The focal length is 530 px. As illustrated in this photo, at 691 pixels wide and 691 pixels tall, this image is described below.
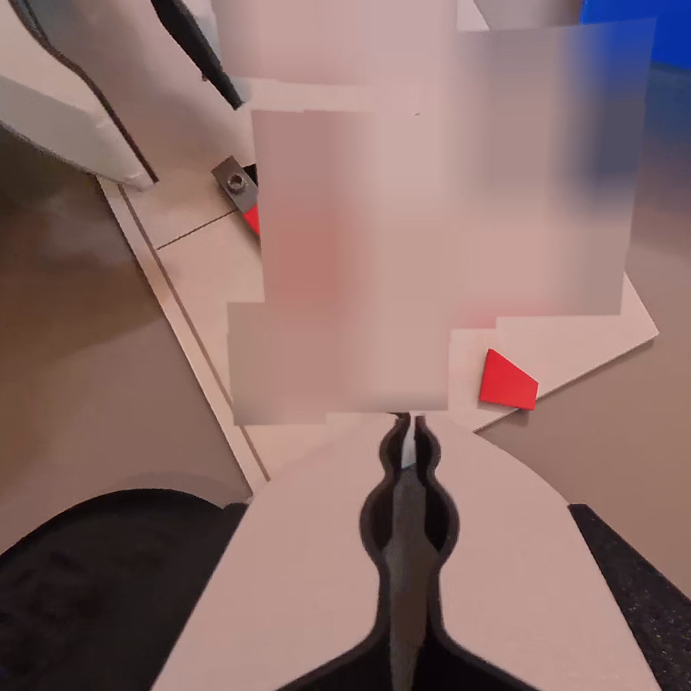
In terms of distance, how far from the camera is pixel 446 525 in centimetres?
9.0

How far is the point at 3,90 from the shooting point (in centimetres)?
13.4

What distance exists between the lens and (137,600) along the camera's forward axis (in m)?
0.07

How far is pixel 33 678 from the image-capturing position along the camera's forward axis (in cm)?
13.6

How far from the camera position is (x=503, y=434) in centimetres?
14.8

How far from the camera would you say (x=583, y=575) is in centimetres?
7.0

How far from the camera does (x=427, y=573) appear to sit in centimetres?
14.1

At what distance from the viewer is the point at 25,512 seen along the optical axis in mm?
167

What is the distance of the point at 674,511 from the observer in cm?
13.4
